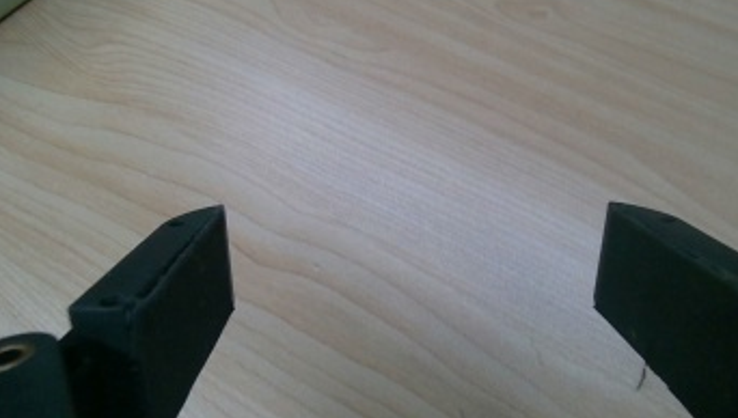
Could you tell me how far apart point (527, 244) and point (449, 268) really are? The distance is about 1.3 inches.
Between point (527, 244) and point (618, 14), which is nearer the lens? It looks like point (527, 244) is nearer.
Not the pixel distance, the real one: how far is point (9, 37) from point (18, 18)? Around 0.6 inches, point to point.
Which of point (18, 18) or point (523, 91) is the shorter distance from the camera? Looks like point (523, 91).
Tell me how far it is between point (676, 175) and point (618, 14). The distance is about 4.0 inches.
